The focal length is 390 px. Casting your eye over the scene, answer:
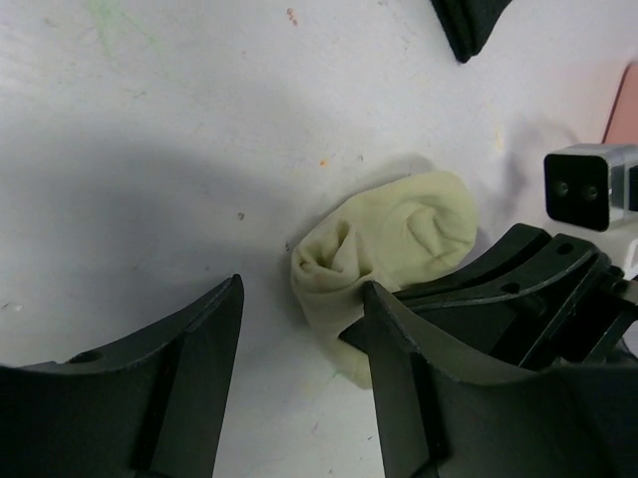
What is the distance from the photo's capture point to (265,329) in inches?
6.60

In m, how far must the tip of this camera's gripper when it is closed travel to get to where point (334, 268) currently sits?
0.018

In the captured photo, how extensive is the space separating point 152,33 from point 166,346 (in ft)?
0.303

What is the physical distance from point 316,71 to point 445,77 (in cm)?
8.5

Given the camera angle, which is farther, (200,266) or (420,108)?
(420,108)

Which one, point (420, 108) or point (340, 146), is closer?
point (340, 146)

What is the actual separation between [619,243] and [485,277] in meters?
0.071

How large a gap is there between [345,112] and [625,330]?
155 millimetres

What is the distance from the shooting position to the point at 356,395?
0.714ft

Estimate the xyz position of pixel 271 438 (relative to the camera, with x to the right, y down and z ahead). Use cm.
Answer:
(-2.2, 9.4, 18.5)

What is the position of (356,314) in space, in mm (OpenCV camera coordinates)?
(16, 31, 165)

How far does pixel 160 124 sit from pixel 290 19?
0.062 metres

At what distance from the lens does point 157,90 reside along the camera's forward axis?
0.120 meters

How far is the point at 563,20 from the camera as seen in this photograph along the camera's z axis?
263mm

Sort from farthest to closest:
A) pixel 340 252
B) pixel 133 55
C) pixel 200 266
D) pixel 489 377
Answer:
pixel 340 252, pixel 200 266, pixel 133 55, pixel 489 377

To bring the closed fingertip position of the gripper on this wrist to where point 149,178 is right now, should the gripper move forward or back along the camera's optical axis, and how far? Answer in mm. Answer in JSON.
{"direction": "back", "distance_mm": 25}

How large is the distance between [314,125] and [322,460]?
17.6 cm

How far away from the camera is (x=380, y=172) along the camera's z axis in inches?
7.43

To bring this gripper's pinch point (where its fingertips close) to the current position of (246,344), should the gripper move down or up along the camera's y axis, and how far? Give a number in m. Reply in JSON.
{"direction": "down", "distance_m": 0.025}

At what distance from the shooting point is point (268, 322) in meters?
0.168

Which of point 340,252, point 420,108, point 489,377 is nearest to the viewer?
point 489,377

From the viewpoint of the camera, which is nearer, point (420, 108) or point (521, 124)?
point (420, 108)

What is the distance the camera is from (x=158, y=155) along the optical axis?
0.409 ft

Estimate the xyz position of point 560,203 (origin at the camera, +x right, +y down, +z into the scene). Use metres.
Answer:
(0.142, -0.022, 0.226)

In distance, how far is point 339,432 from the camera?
0.217m

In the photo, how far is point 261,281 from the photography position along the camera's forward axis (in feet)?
0.527

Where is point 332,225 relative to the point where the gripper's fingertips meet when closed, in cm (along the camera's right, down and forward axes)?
(1.2, -2.4, 1.8)
